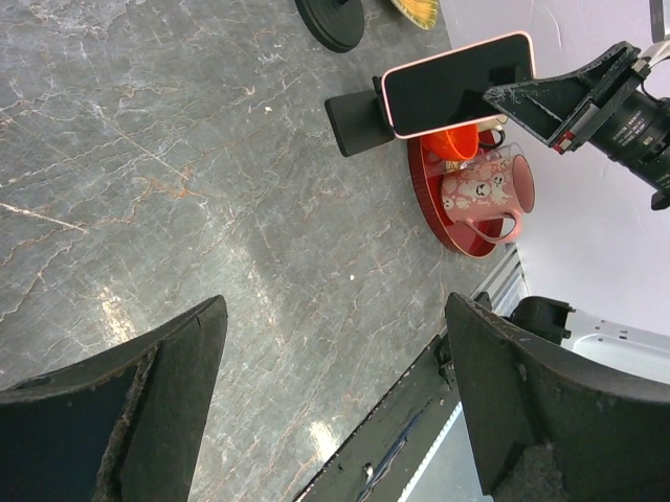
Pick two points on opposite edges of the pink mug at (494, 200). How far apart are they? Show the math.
True size ≈ 13.2 cm
Endpoints: (444, 208), (534, 195)
Size in pixels = √((534 - 444)² + (208 - 195)²) = 91 px
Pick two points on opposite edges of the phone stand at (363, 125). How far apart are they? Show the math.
True size ≈ 7.0 cm
Endpoints: (352, 93), (371, 148)
Size in pixels = √((371 - 352)² + (148 - 93)²) = 58 px
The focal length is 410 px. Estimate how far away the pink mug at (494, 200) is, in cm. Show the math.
Distance from the camera = focal length × true size / size in pixels = 410 × 13.2 / 91 = 59.5 cm
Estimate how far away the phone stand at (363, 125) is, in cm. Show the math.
Distance from the camera = focal length × true size / size in pixels = 410 × 7.0 / 58 = 49.5 cm
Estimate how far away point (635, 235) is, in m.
0.73
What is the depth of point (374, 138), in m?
0.53
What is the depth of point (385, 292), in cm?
51.8
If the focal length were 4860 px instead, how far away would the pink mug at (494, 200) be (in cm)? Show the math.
Distance from the camera = focal length × true size / size in pixels = 4860 × 13.2 / 91 = 705.0 cm
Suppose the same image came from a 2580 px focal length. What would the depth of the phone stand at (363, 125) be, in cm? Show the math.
Distance from the camera = focal length × true size / size in pixels = 2580 × 7.0 / 58 = 311.4 cm
